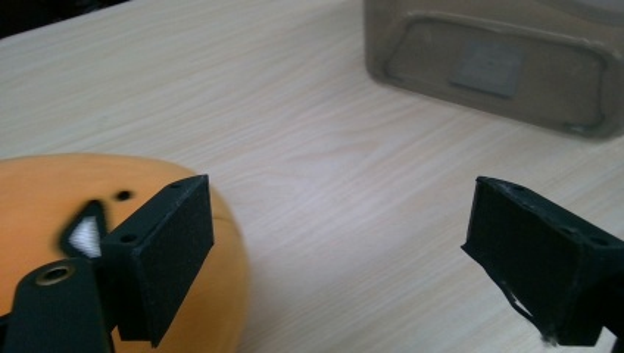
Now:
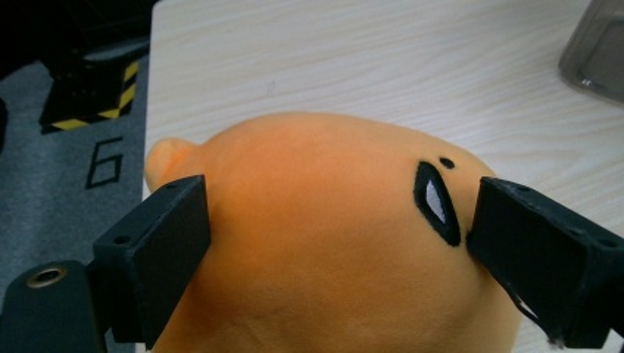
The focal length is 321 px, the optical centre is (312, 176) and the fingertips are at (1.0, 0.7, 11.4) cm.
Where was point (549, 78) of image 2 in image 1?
[360, 77]
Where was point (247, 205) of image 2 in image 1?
out of view
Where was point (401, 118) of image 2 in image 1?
[224, 134]
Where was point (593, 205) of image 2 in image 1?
[383, 188]
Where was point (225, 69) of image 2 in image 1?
[57, 110]
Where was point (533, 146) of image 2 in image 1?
[339, 142]
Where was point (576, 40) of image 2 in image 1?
[370, 39]
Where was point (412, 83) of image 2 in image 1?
[240, 97]
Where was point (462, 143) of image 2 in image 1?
[277, 150]
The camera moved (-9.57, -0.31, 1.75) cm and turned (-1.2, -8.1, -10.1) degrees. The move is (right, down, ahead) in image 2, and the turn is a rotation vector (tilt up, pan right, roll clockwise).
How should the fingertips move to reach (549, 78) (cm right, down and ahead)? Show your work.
Same point in image 1: (360, 77)
Lens distortion: small
Corrected for the turn = (360, 77) rotated by (1.2, 8.1, 10.1) degrees = (426, 80)
Disparity in x = 426 - 549 = -123 px
Pixels from centre = 426 - 312 = 114 px
Depth = (focal length · move right - pixels from centre · move ahead) / disparity = (321 · (-9.57) - 114 · 1.75) / (-123) = (-3071.97 - 199.5) / (-123) = -3271.47 / (-123) = 26.6 cm
Right of the camera ≈ 19.9 cm
Down from the camera ≈ -8.2 cm
Offset = (right, down, depth) - fingertips = (19.9, -8.2, 26.6) - (1.0, 0.7, 11.4) = (18.9, -8.9, 15.2) cm
Would closing now pinch that exact spot? no
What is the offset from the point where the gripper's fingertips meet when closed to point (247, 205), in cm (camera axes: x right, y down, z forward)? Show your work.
Same point in image 1: out of view, so can't triangulate
Depth by eye ≈ 10.3 cm
Right of the camera = (x - centre x) · depth / focal length = (247 - 312) · 10.3 / 321 = -2.1 cm
Down from the camera = (y - centre y) · depth / focal length = (205 - 176) · 10.3 / 321 = 0.9 cm
Offset = (right, down, depth) - fingertips = (-2.1, 0.9, 10.3) - (1.0, 0.7, 11.4) = (-3.1, 0.2, -1.1) cm
Would closing now pinch that exact spot? maybe
